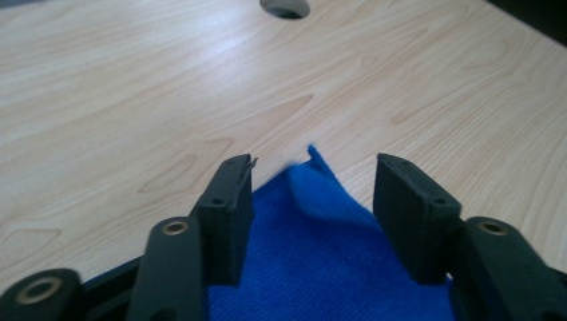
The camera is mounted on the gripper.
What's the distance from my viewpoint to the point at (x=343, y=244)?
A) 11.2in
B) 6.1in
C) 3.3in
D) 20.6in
B)
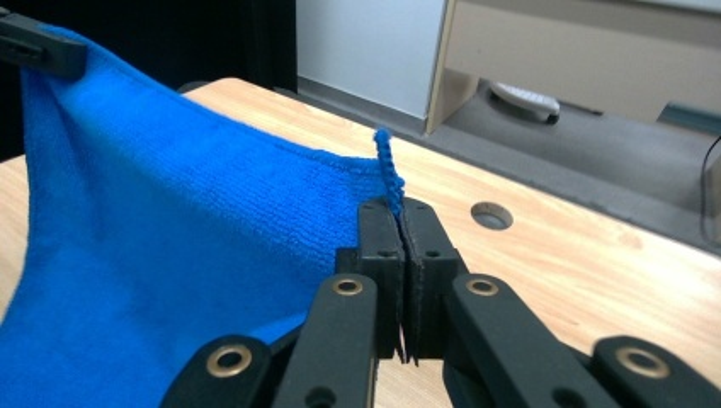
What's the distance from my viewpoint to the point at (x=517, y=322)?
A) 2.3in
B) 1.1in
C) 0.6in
A)
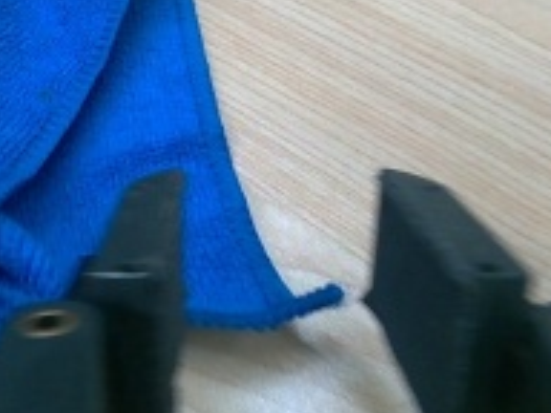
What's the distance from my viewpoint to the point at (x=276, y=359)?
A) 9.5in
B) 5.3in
B)
